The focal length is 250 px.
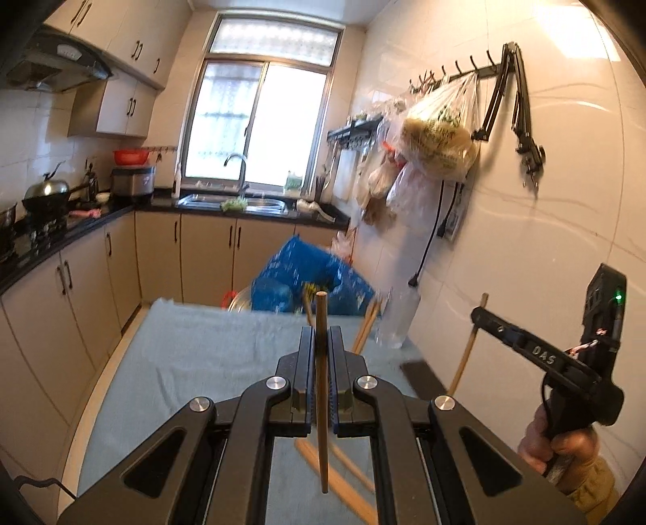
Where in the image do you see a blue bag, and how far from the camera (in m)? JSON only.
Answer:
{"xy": [303, 279], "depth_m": 0.951}

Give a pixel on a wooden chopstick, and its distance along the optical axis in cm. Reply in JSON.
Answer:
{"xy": [322, 388], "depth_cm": 11.5}

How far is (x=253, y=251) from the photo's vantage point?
1.532 meters

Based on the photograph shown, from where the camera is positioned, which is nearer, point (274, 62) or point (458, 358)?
point (458, 358)

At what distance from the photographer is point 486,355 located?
0.507 metres

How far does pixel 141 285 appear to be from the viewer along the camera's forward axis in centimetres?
145.1

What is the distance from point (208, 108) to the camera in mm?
1635

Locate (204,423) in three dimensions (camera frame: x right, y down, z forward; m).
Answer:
(-0.033, 0.044, 0.055)

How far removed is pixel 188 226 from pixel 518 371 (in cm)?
168.5

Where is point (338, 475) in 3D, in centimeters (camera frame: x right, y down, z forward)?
(2.5, 30.8, 27.6)

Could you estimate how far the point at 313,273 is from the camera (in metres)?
0.960

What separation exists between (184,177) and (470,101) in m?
2.106

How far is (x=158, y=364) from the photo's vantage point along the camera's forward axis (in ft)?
1.264

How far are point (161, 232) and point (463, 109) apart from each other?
166.6 cm

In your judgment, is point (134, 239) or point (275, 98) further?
point (275, 98)

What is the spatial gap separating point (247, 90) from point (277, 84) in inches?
10.28

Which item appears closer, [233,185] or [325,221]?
[325,221]

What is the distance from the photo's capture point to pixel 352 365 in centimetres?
9.0

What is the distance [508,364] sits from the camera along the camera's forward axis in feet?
1.413

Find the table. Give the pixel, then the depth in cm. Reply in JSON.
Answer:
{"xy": [194, 355], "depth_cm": 44.1}
